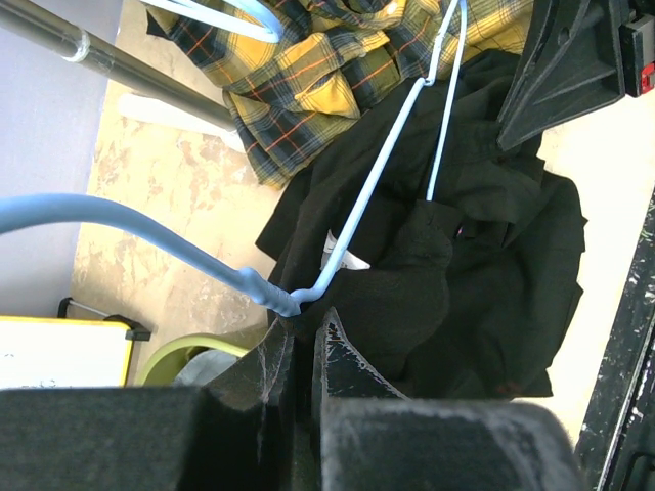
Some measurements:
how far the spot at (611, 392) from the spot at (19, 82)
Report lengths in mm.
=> 760 millimeters
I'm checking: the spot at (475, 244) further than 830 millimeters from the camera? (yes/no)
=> No
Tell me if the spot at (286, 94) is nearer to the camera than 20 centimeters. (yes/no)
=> No
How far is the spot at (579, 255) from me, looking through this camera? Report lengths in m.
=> 0.400 meters
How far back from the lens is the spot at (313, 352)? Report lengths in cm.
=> 11.1 centimeters
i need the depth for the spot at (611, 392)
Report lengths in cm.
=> 42.5 centimeters
